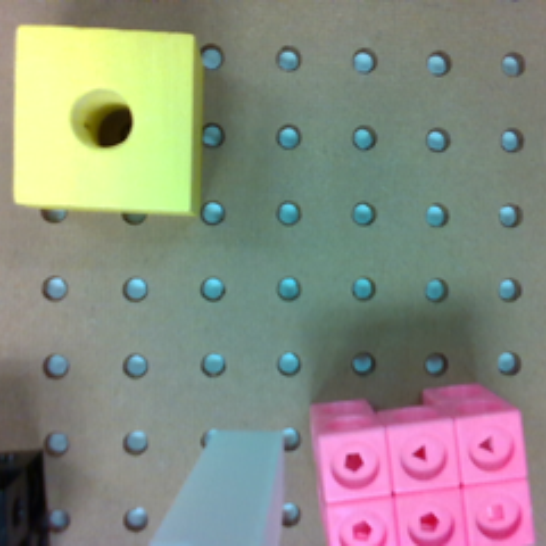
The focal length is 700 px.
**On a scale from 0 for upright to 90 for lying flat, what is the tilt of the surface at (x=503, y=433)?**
78 deg

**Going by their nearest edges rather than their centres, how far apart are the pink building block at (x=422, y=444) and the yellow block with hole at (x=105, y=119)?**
8 cm

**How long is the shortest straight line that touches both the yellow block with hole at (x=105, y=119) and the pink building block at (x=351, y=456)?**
7 cm

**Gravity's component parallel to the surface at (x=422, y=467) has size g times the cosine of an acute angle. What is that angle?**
79 deg

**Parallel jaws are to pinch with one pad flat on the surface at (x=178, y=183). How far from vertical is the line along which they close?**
1 deg

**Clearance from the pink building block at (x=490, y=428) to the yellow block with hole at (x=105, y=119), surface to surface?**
9 cm

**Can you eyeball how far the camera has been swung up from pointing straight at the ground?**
2 deg

